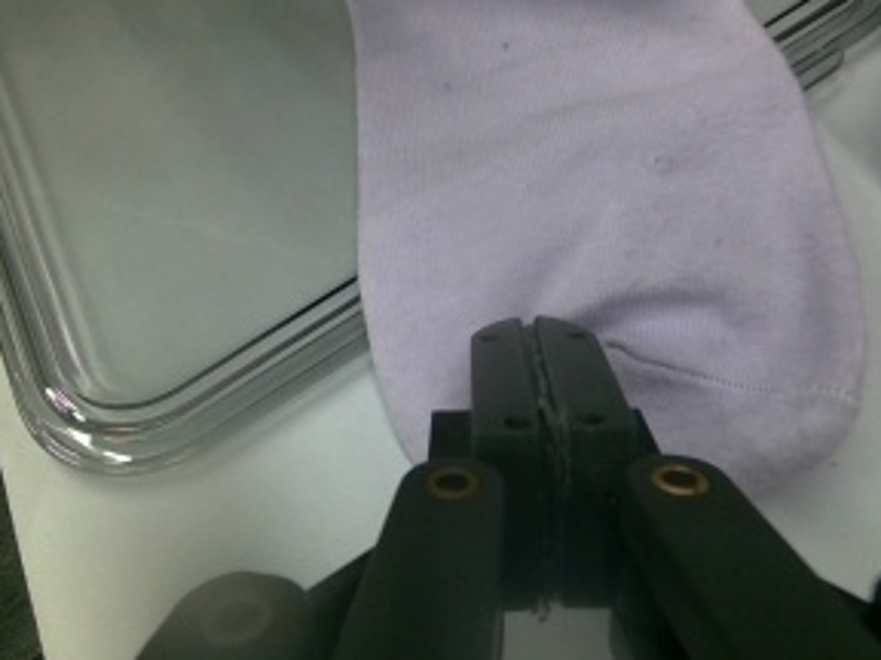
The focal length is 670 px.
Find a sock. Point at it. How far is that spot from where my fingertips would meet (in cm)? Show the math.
Where the fingertips would meet: at (522, 373), depth ≈ 11.2 cm
Sock: at (594, 190), depth ≈ 10.3 cm
Forward = object depth − fingertip depth = 10.3 − 11.2 = -0.9 cm
Right of the fingertips ≈ 1.1 cm
Down from the fingertips ≈ -2.9 cm
Total distance = √(forward² + right² + down²) = √((-0.9)² + 1.1² + (-2.9)²) = 3.2 cm
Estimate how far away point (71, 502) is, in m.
0.122
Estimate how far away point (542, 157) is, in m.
0.109
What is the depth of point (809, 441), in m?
0.087
